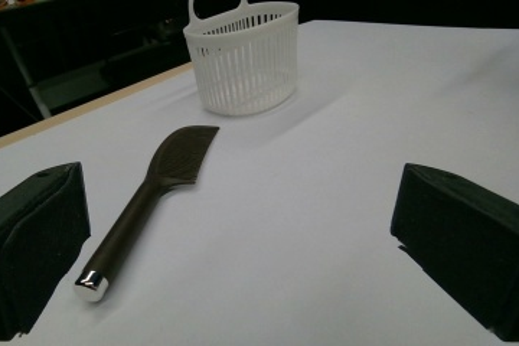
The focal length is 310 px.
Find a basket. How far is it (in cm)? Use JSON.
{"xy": [241, 41], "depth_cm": 30.0}
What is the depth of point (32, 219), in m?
0.068
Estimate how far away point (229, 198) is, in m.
0.247
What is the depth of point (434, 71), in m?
0.382
